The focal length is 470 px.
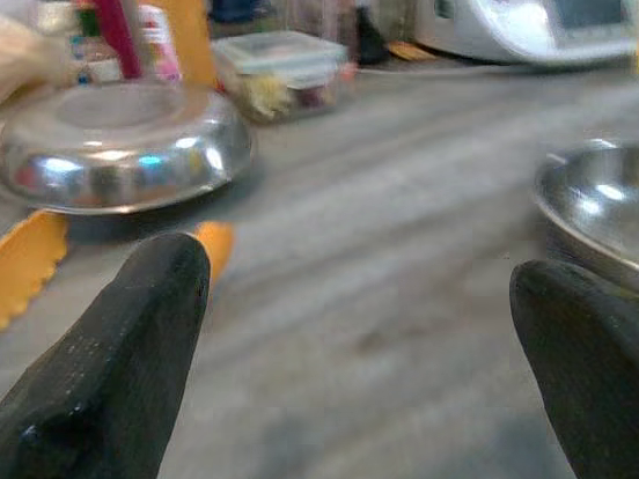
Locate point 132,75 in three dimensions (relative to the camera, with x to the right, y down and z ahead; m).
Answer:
(-0.195, -0.172, 0.493)

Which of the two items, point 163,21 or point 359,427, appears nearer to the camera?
point 359,427

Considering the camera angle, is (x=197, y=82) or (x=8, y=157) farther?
(x=197, y=82)

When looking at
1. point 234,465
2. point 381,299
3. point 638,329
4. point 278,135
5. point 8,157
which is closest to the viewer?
point 638,329

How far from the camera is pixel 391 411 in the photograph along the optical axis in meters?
0.174

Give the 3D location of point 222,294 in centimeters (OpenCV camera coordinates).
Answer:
(-4.8, 2.8, 23.8)

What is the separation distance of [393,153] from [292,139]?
96mm

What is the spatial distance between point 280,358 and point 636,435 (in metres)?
0.152

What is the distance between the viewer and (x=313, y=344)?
205mm

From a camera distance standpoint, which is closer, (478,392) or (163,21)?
(478,392)

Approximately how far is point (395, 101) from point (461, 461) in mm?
406

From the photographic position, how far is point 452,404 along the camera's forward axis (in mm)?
175

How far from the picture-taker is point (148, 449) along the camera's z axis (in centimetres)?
7.3

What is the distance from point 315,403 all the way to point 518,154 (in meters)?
0.272

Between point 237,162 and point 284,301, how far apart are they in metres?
0.131

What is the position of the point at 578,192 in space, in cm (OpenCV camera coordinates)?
(15.0, -2.7, 26.7)

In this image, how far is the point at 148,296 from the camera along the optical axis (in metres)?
0.073

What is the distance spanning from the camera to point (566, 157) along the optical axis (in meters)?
0.269

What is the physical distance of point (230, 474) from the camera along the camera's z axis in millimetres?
157

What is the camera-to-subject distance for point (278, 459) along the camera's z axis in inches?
6.33

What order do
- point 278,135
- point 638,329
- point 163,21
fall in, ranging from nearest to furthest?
point 638,329
point 163,21
point 278,135

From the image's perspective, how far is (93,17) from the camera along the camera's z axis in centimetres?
44.3

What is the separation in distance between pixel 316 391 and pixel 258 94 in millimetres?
321
